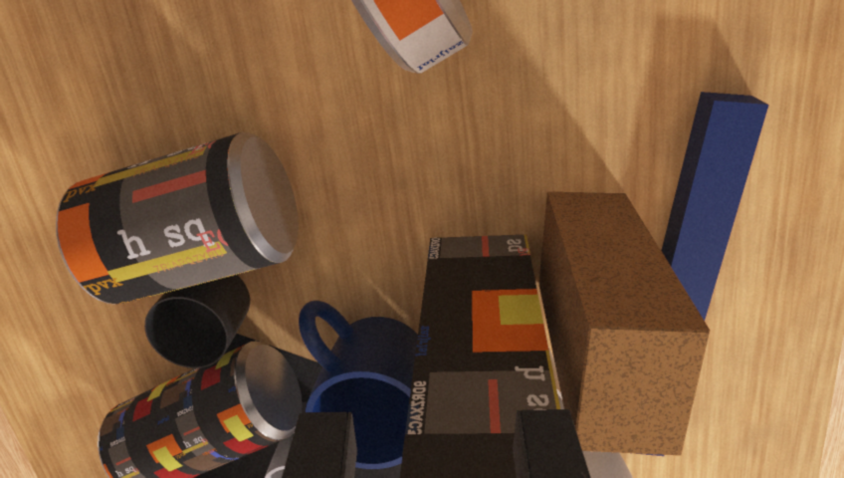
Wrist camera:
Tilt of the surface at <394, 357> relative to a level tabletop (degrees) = 87°
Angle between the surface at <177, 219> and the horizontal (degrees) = 17°
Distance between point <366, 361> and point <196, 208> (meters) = 0.129 meters
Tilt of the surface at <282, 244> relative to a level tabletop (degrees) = 90°
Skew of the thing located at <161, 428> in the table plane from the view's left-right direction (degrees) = 29°
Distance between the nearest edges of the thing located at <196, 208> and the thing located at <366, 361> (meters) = 0.034 meters
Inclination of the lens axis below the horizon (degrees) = 64°
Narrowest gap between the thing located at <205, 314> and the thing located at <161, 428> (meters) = 0.005 meters
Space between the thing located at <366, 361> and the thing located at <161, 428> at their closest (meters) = 0.022 meters
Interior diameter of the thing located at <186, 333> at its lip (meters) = 0.049 meters
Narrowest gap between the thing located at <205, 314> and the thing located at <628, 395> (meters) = 0.189 meters
